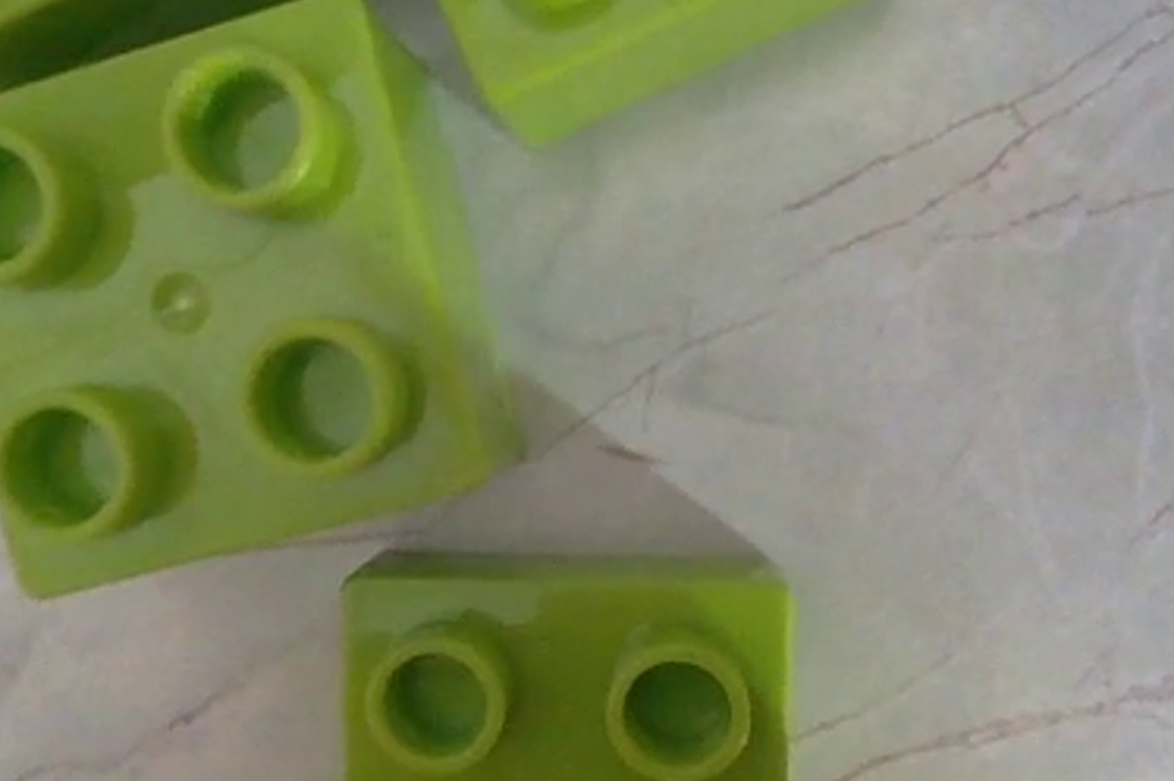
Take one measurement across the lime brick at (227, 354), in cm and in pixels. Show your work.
Physical size ≈ 3.0 cm
Opposite edges: (142, 52), (280, 538)
Size in the image = √((280 − 142)² + (538 − 52)²) = 505 px
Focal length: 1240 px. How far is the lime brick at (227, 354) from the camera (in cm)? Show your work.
Distance from the camera = focal length × physical size / size in the image = 1240 × 3.0 / 505 = 7.4 cm
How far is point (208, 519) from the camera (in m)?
0.075
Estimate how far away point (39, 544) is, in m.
0.076
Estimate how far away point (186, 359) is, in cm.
7.4
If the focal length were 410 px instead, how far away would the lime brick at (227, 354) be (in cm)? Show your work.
Distance from the camera = focal length × physical size / size in the image = 410 × 3.0 / 505 = 2.4 cm
